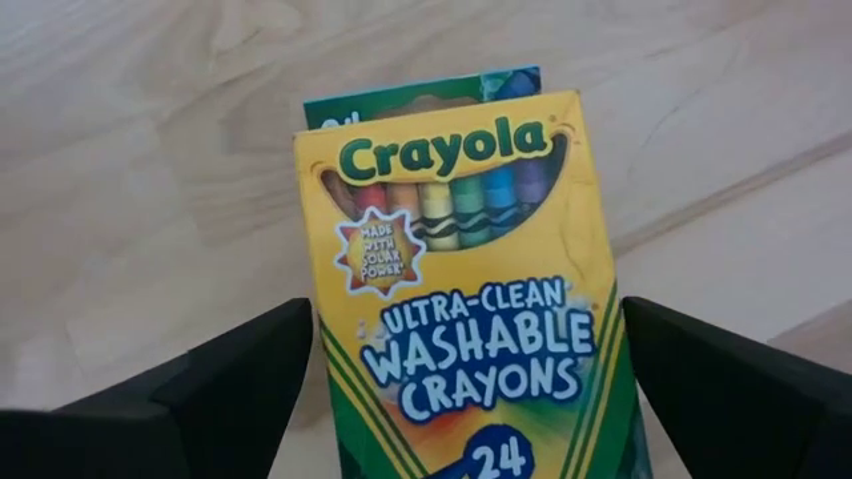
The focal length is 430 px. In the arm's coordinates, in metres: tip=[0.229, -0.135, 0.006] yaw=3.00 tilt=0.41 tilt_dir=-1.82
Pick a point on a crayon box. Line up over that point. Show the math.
Crayon box: pixel (458, 266)
Going straight down, the gripper lands at: (469, 319)
Error right in the picture: about -0.004 m
Error up in the picture: about 0.013 m
Picture right, in the arm's axes = (cos(yaw), sin(yaw)) = (cos(3.00), sin(3.00)) = (-0.990, 0.141)
Picture up, in the arm's axes = (-sin(yaw), cos(yaw)) = (-0.141, -0.990)
Move = error right * picture right + error up * picture up = -0.004 * (-0.990, 0.141) + 0.013 * (-0.141, -0.990) = (0.002, -0.013) m
Target = tip + move = (0.229, -0.135) + (0.002, -0.013) = (0.231, -0.148) m
Length of the move = sqrt(0.002^2 + (-0.013)^2) = 0.013 m
Already lined up (within 0.02 m)? 0.013 < 0.02, so yes
